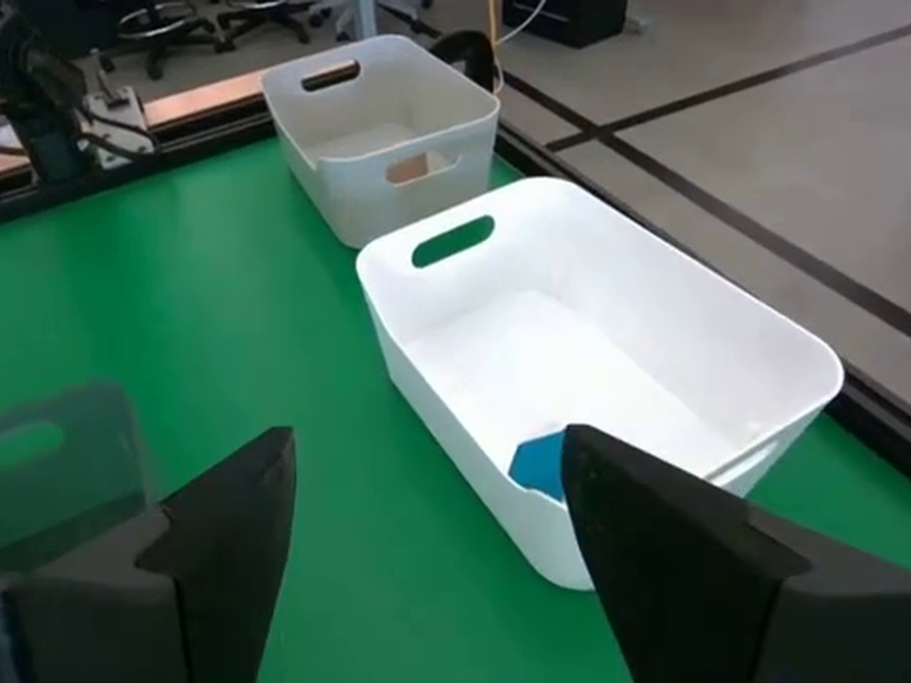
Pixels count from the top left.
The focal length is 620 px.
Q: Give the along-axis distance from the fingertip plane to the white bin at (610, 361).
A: 9in.
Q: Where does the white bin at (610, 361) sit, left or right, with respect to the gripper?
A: Right.
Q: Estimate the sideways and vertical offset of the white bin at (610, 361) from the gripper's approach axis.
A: Right 5in; down 3in.
